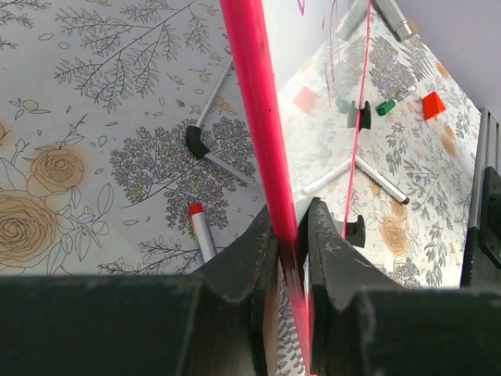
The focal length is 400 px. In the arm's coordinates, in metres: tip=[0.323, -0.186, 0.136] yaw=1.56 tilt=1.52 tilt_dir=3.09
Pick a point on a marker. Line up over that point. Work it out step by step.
Marker: pixel (201, 231)
Spot straight below the gripper: (291, 210)
Gap right in the picture ≈ 0.017 m, ignoring height (the point only appears left of the landing spot because of the viewpoint)
Gap up in the picture ≈ 0.044 m, ignoring height (the point only appears below the landing spot because of the viewpoint)
Picture right, in the arm's axes = (cos(yaw), sin(yaw)) = (cos(1.56), sin(1.56)) = (0.011, 1.000)
Picture up, in the arm's axes = (-sin(yaw), cos(yaw)) = (-1.000, 0.011)
Move = gap right * picture right + gap up * picture up = 0.017 * (0.011, 1.000) + 0.044 * (-1.000, 0.011) = (-0.044, 0.017) m
Target = tip + move = (0.323, -0.186) + (-0.044, 0.017) = (0.279, -0.169) m
Distance to move = sqrt((-0.044)^2 + 0.017^2) = 0.047 m
Lined up before moving (within 0.02 m)? 0.047 >= 0.02, so no
